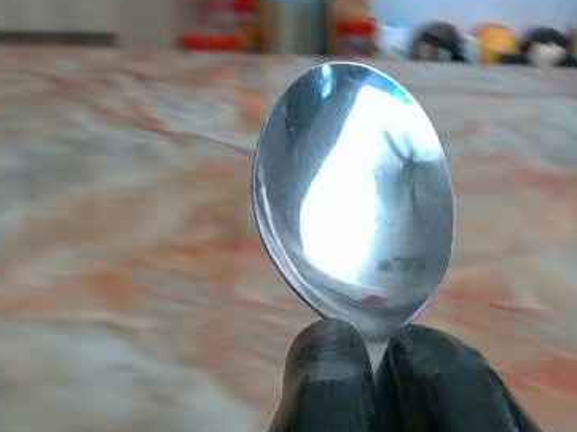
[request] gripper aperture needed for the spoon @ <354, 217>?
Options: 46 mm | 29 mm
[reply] 46 mm
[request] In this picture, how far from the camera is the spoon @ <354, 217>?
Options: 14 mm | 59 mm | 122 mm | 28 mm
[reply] 122 mm
